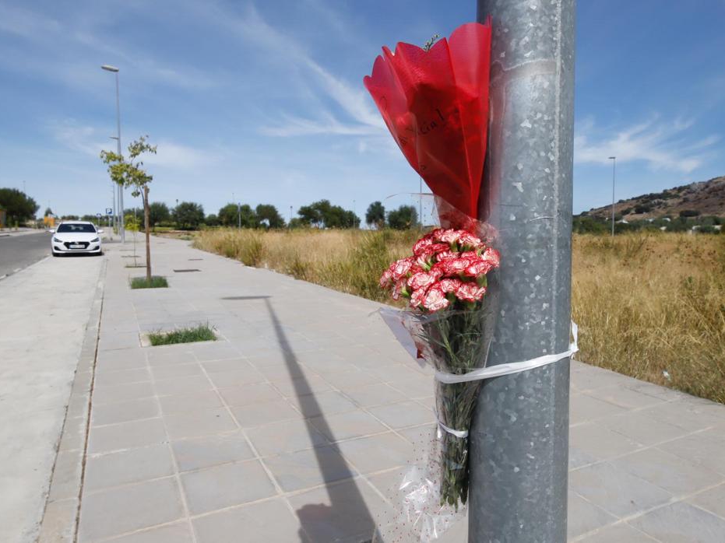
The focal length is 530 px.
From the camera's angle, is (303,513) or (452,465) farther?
(303,513)

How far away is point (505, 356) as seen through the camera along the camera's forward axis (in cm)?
123

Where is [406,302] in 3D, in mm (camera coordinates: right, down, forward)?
(122, 84, 1459)

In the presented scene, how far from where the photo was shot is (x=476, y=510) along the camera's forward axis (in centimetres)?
134

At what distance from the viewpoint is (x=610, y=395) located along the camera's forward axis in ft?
14.9

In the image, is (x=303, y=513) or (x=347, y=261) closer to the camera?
(x=303, y=513)

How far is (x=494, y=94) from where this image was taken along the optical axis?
4.02 feet

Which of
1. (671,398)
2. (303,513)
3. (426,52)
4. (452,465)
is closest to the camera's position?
(426,52)

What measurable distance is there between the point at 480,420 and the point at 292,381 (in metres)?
3.84

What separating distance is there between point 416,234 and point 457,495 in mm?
884

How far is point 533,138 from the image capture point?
119cm

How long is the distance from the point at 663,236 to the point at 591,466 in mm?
17956

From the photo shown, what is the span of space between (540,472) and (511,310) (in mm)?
392

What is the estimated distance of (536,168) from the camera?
119cm

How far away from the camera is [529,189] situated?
119cm

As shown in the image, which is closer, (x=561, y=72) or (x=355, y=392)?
(x=561, y=72)

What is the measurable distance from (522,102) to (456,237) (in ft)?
1.12

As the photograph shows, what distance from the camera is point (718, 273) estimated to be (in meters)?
7.72

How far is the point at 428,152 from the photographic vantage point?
1266 millimetres

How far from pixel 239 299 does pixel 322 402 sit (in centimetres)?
596

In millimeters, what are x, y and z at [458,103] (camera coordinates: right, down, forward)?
(213, -372, 1177)

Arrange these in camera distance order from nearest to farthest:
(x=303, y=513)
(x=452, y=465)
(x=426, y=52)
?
(x=426, y=52) < (x=452, y=465) < (x=303, y=513)

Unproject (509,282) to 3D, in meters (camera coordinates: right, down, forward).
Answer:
(0.34, 0.02, 1.22)
